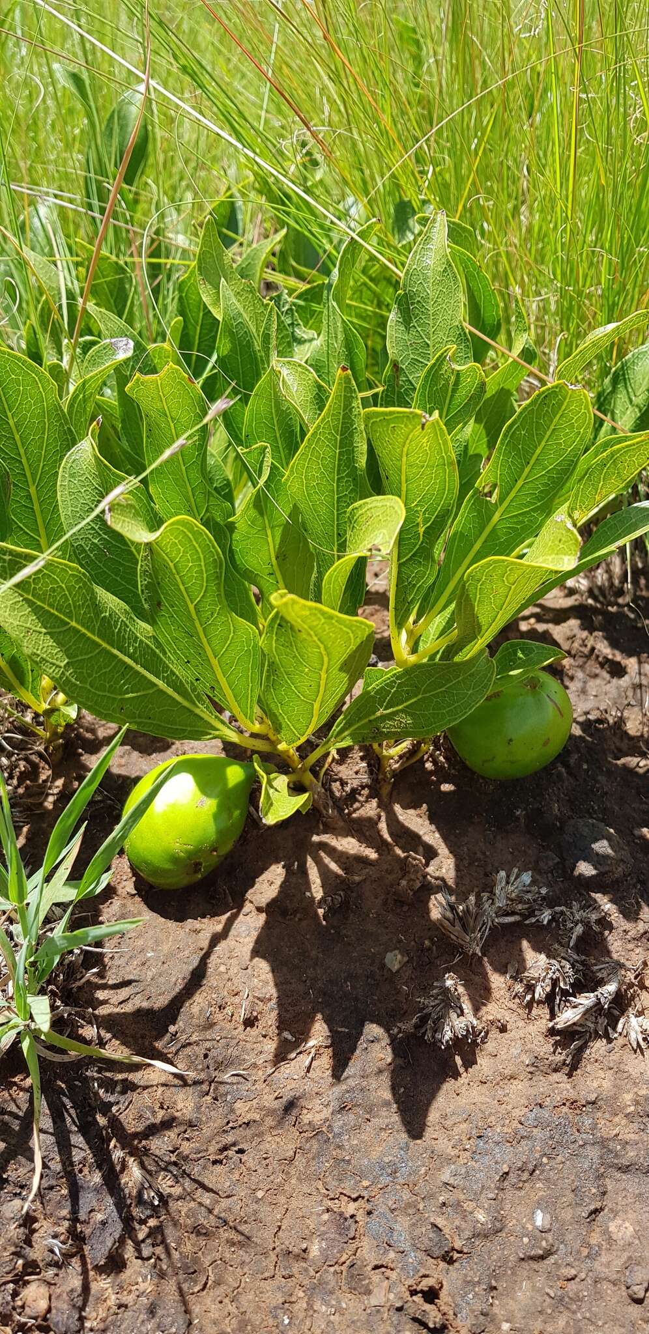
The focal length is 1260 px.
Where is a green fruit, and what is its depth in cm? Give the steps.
Position in the image: (188, 819)
Endpoints: (144, 879), (232, 759)
Size in the image = √((232 − 144)² + (879 − 759)²) = 149 px
Actual size ≈ 4.4 cm
Depth = focal length × actual size ÷ size in the image = 1260 × 4.4 ÷ 149 = 37.2 cm
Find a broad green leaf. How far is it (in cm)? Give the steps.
Position in the image: (519, 483)
Endpoints: (430, 614), (580, 390)
Size in the image = √((580 − 430)² + (614 − 390)²) = 270 px
Actual size ≈ 7.8 cm
Depth = focal length × actual size ÷ size in the image = 1260 × 7.8 ÷ 270 = 36.4 cm
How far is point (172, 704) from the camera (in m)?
0.36
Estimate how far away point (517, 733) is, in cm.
39.2
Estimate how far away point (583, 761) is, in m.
0.44
